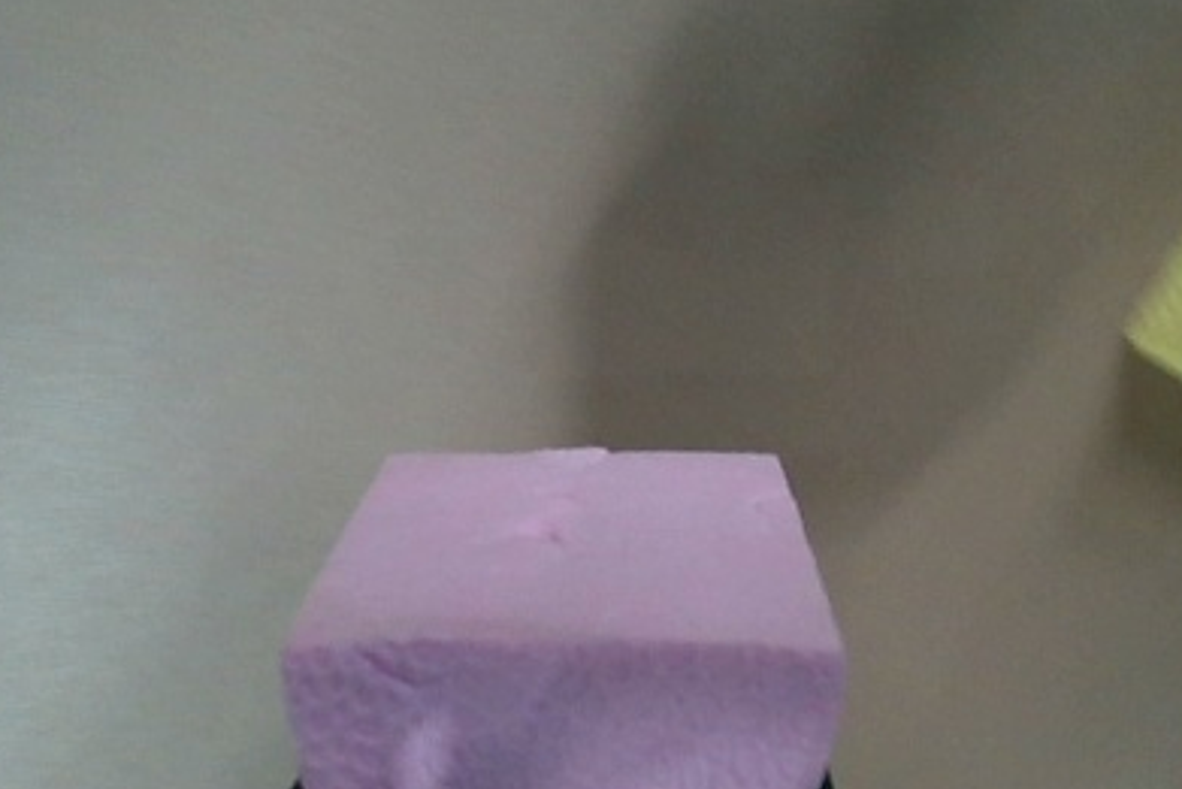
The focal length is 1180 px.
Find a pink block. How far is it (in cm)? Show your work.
Location: (563, 660)
Edges: (303, 767), (823, 767)
Span in pixels = 823 - 303 = 520 px
True span ~ 5.6 cm
Depth = focal length * true span / span in pixels = 1180 * 5.6 / 520 = 12.7 cm
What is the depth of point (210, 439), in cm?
22.9
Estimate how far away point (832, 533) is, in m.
0.245
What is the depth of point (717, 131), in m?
0.222
